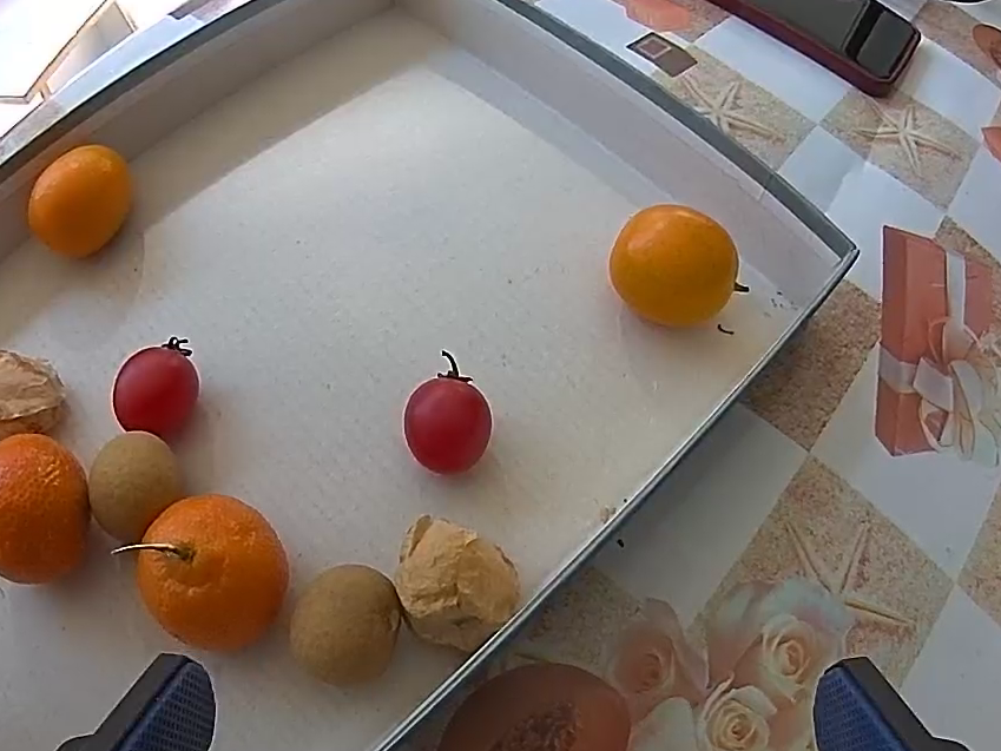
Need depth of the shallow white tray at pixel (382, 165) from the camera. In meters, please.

0.221 m

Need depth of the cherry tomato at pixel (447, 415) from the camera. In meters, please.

0.174 m

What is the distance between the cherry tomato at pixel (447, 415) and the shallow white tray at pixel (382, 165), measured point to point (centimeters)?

10.1 cm

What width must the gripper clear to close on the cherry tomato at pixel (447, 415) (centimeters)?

2.3 cm

